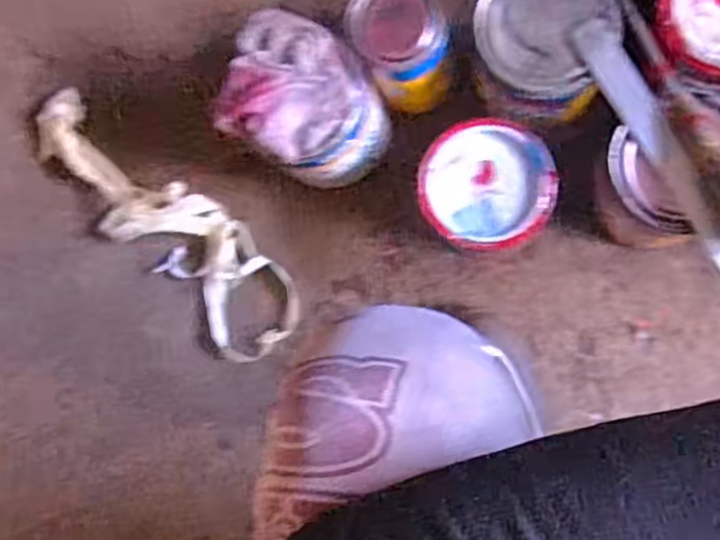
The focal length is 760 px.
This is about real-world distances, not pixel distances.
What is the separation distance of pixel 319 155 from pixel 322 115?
0.097 ft

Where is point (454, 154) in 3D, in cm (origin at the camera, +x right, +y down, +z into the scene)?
(7.5, -9.1, 60.0)

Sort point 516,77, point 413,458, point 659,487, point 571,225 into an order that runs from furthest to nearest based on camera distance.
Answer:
point 571,225 → point 516,77 → point 413,458 → point 659,487

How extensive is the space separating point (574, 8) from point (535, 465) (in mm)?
417

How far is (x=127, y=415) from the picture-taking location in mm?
750

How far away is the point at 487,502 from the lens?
0.25m

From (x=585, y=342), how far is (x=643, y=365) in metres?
0.06

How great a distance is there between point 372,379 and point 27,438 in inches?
24.14

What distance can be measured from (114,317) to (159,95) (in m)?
0.23

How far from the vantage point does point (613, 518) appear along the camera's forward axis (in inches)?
9.10

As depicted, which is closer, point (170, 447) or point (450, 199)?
point (450, 199)

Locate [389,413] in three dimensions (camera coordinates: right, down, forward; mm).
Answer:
(11, 51, 268)

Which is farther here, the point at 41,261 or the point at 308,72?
the point at 41,261

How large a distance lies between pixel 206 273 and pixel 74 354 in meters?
0.16

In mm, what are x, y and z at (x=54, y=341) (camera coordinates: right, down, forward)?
(-297, 71, 765)

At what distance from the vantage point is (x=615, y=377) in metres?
0.66

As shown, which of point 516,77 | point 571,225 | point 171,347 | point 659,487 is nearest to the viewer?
point 659,487

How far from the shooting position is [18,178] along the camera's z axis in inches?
32.17

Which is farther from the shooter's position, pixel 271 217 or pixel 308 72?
pixel 271 217

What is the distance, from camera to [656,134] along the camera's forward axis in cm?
53.2

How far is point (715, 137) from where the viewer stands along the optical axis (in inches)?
20.11

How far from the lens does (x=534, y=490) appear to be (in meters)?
0.24

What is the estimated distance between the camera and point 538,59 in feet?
1.82
